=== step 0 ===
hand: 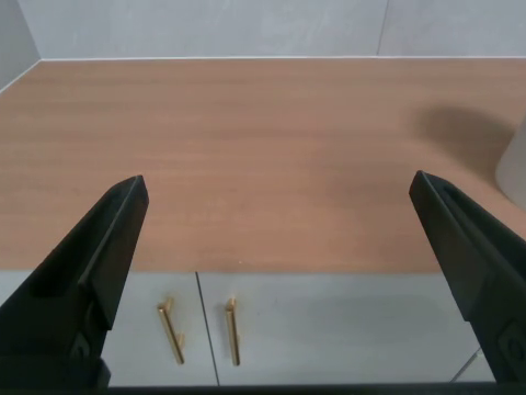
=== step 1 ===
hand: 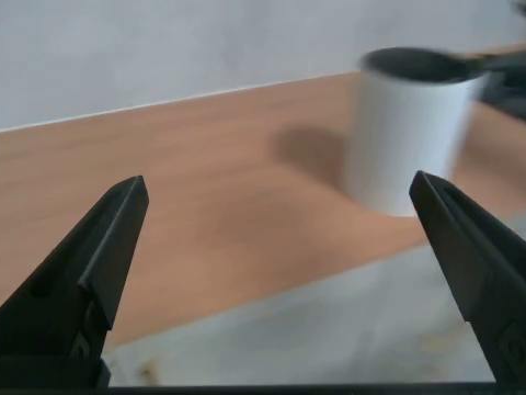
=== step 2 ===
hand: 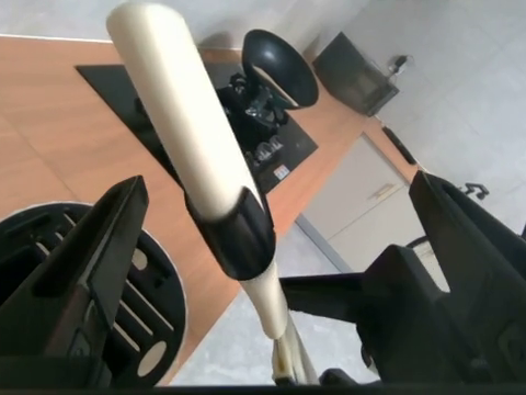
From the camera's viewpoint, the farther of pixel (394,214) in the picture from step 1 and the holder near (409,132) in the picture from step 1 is pixel (394,214) in the picture from step 1.
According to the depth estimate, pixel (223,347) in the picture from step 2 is 136.1 cm from the camera.
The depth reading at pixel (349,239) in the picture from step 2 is 188.6 cm.
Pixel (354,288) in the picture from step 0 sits 41.4 cm from the camera.
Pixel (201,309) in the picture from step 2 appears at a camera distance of 47.5 cm.
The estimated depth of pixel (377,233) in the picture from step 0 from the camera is 42.3 cm.
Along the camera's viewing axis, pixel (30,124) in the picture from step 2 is 45.6 cm out.
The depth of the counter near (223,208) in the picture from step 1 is 55.4 cm.
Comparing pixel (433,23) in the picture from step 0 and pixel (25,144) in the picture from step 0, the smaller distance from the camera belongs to pixel (25,144) in the picture from step 0.
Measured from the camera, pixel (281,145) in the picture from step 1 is 69.6 cm away.
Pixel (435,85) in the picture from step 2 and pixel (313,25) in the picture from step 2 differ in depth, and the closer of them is pixel (313,25) in the picture from step 2.
